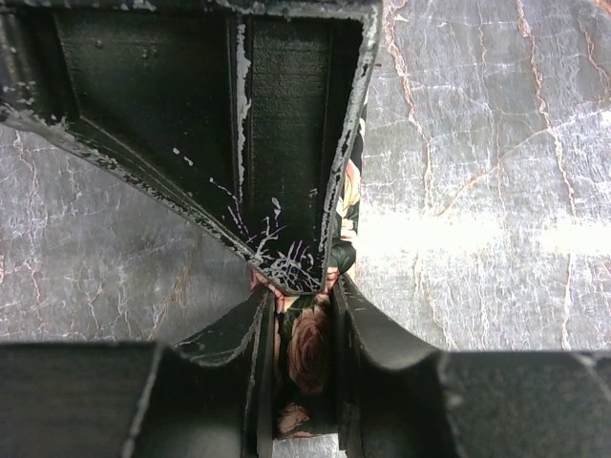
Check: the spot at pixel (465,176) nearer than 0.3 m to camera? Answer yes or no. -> Yes
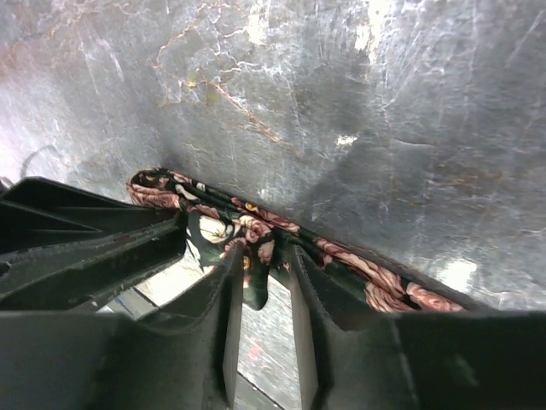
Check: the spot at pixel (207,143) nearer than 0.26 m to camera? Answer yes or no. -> Yes
